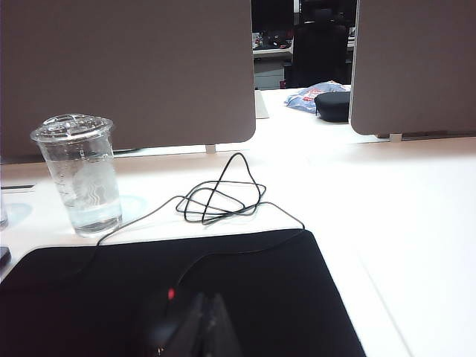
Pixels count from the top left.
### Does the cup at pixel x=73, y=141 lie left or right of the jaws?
left

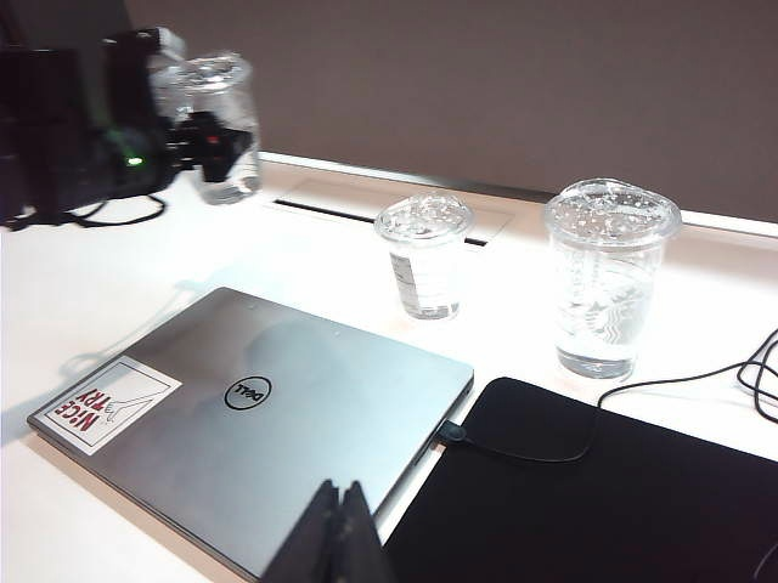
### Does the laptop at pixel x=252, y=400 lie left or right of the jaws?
left

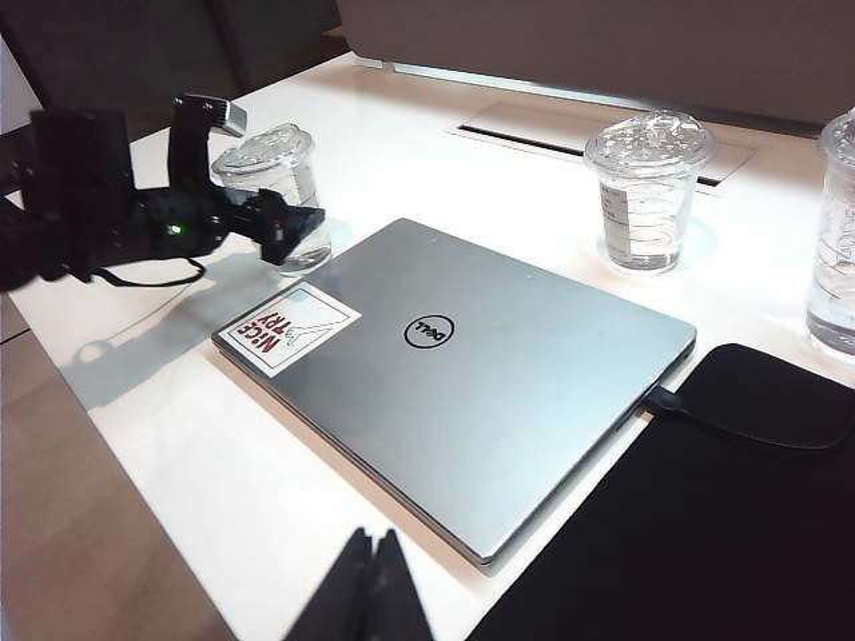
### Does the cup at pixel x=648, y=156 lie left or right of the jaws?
right

